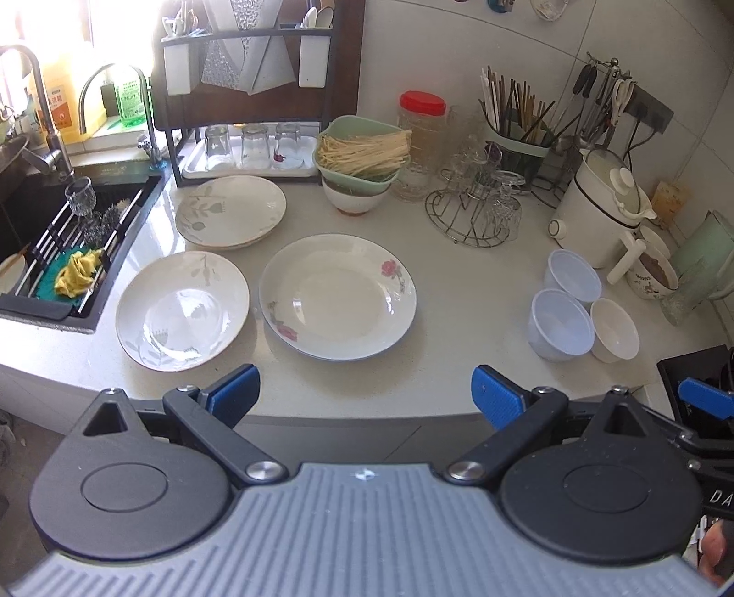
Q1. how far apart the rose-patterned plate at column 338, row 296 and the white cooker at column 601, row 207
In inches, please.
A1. 19.8 inches

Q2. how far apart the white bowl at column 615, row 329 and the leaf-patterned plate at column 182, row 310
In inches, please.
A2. 27.5 inches

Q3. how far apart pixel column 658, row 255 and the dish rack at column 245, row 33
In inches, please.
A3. 37.8 inches

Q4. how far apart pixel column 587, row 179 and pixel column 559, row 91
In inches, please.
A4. 11.0 inches

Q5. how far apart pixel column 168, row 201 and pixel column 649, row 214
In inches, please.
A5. 36.2 inches

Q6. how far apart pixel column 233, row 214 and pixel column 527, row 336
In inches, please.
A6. 20.3 inches

